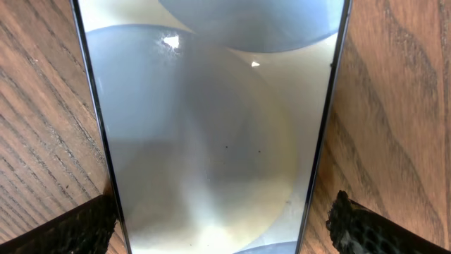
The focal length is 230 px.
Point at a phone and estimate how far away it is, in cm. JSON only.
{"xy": [212, 70], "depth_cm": 7.6}
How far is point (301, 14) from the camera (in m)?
0.071
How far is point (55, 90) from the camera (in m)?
0.078
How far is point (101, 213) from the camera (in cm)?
8.6
